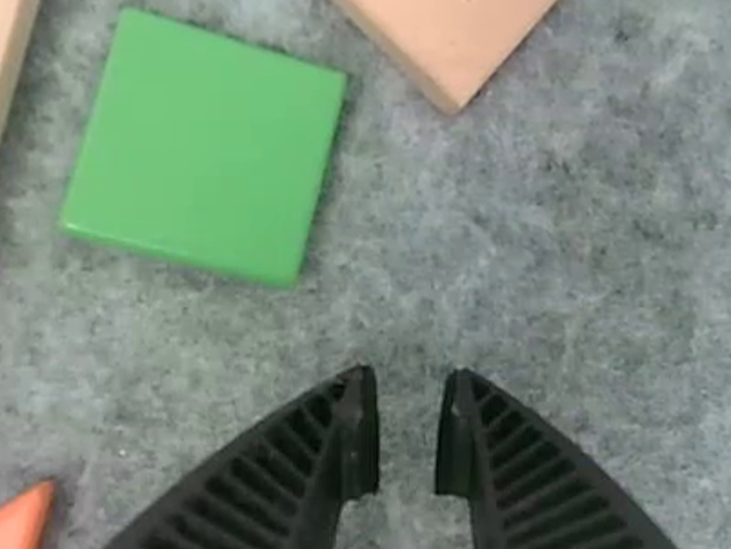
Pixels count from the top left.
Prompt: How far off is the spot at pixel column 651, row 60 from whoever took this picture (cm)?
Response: That's 14.5 cm.

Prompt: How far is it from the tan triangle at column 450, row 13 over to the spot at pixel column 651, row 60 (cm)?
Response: Roughly 4.1 cm.

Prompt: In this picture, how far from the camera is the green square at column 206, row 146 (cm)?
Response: Estimated at 12.3 cm.

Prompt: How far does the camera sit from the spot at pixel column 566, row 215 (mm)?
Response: Roughly 141 mm from the viewpoint.

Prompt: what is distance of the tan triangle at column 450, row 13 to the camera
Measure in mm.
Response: 132 mm, roughly.

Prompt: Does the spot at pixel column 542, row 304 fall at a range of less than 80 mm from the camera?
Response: Nope

